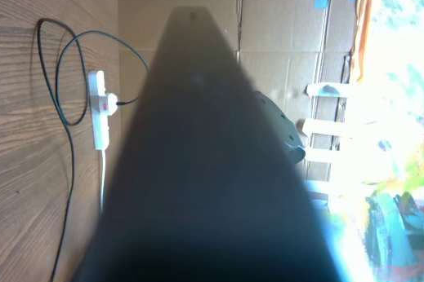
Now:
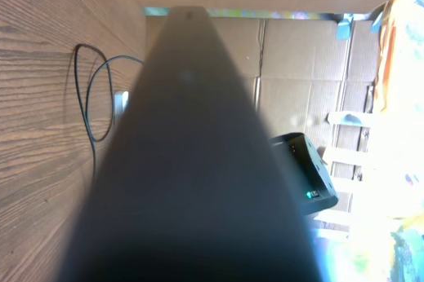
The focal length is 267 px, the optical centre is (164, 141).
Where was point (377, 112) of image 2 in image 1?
[353, 82]
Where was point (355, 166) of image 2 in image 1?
[333, 136]
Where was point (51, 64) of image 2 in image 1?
[8, 41]
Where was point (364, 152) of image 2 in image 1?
[342, 122]
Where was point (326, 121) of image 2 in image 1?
[305, 93]
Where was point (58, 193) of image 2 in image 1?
[31, 183]
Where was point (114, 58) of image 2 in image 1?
[84, 33]
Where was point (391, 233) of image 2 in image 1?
[366, 198]
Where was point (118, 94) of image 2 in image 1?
[92, 73]
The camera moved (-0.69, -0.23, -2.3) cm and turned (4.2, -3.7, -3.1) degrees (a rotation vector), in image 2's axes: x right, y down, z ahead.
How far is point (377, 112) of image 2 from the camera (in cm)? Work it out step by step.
Match in image 1: (353, 82)
Lens distortion: small
With the camera's turn undone = (353, 82) rotated by (-4.2, 3.7, 3.1) degrees = (380, 111)
Parallax in x = 380 - 377 = 3 px, too small to triangulate
Depth by eye ≈ 95.9 cm
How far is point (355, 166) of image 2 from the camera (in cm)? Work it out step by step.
Match in image 1: (333, 136)
Lens distortion: small
With the camera's turn undone = (333, 136) rotated by (-4.2, 3.7, 3.1) degrees = (358, 166)
Parallax in x = 358 - 355 = 3 px, too small to triangulate
Depth by eye ≈ 100.1 cm
